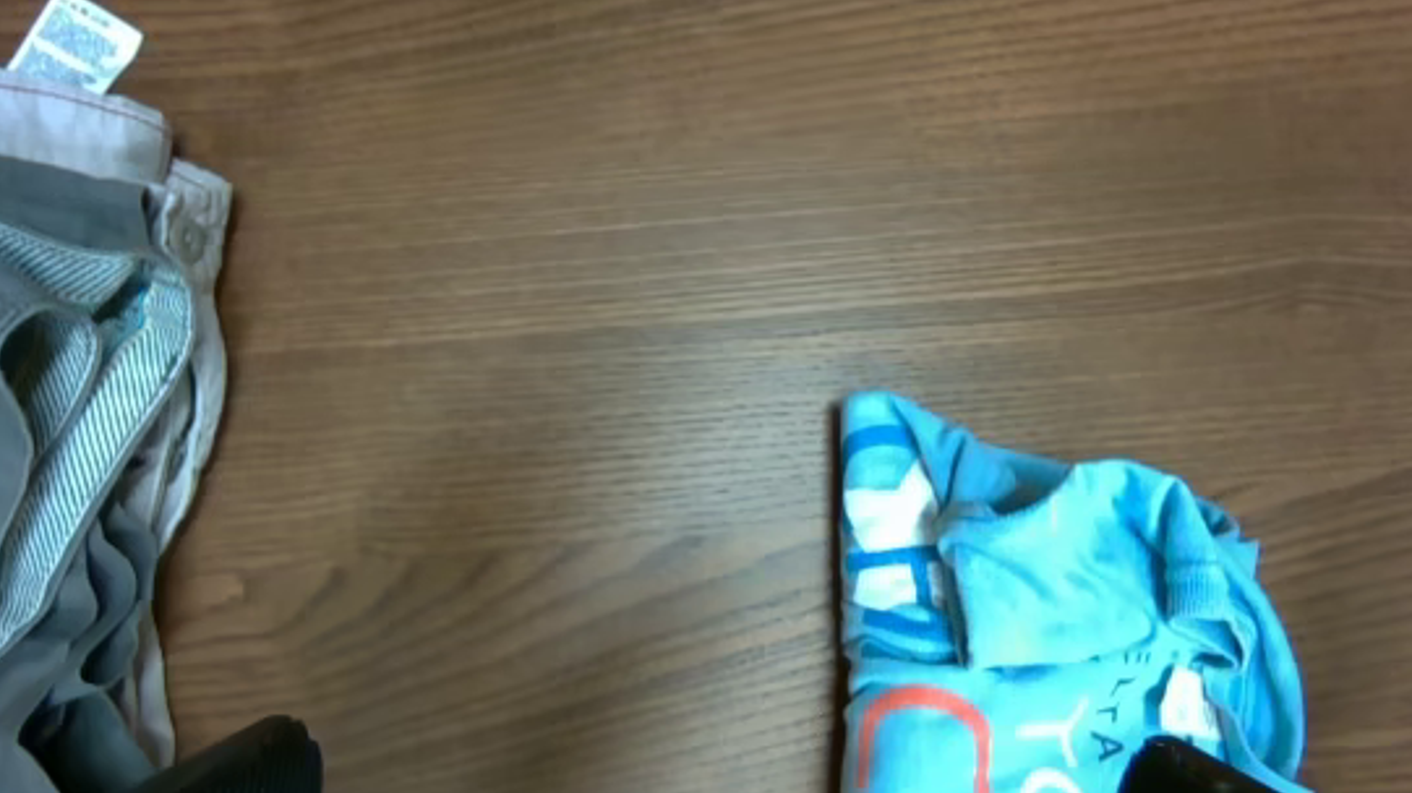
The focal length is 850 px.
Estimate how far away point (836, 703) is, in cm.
36.3
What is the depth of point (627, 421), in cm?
36.2
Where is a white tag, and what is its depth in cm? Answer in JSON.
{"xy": [82, 45], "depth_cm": 34.6}
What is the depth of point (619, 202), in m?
0.37
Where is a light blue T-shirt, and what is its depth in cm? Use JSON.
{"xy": [1063, 624], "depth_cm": 30.6}
